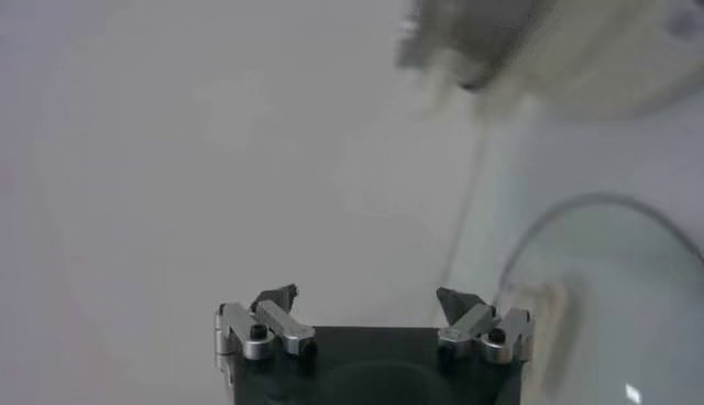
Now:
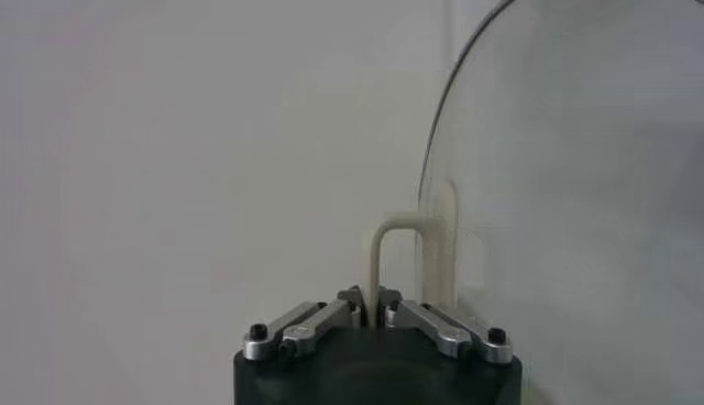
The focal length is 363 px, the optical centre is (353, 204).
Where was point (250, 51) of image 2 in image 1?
[317, 110]
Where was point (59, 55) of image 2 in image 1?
[175, 71]
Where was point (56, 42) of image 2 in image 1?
[176, 61]
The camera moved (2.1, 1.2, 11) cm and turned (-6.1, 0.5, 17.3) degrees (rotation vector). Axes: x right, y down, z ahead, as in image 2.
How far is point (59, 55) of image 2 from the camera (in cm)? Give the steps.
Match in image 1: (175, 71)
Lens distortion: small
With the camera's turn undone = (175, 71) rotated by (6.1, -0.5, -17.3) degrees = (125, 88)
Shift in x = 125 - 59 = 66 px
Pixels from centre = 125 - 353 = -228 px
Depth = (focal length * move right - pixels from centre * move ahead) / shift = (363 * 2.1 - (-228) * 11) / 66 = (762.3 - (-2508)) / 66 = 3270.3 / 66 = 49.6 cm
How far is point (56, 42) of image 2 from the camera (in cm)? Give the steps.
Match in image 1: (176, 61)
Lens distortion: small
With the camera's turn undone = (176, 61) rotated by (6.1, -0.5, -17.3) degrees = (123, 78)
Shift in x = 123 - 56 = 67 px
Pixels from centre = 123 - 353 = -230 px
Depth = (focal length * move right - pixels from centre * move ahead) / shift = (363 * 2.1 - (-230) * 11) / 67 = (762.3 - (-2530)) / 67 = 3292.3 / 67 = 49.1 cm
